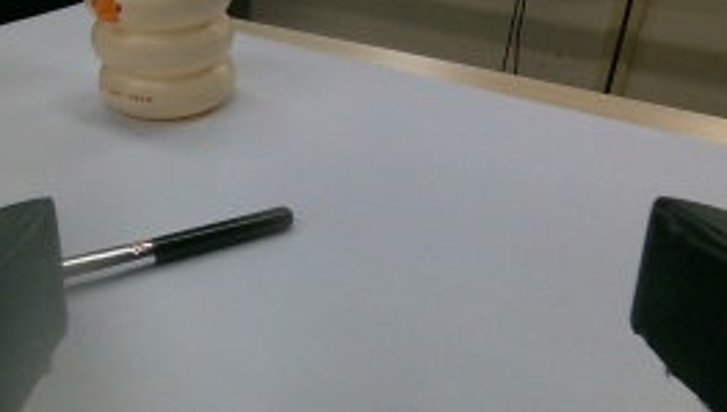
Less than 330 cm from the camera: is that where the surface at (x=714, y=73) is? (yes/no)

Yes

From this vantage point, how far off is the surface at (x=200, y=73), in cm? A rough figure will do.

41 cm

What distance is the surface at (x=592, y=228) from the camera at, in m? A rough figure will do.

0.33 m

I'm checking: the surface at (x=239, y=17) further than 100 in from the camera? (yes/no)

No

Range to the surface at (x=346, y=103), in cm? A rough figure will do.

45 cm

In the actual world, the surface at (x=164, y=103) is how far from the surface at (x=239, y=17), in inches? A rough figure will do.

49 in

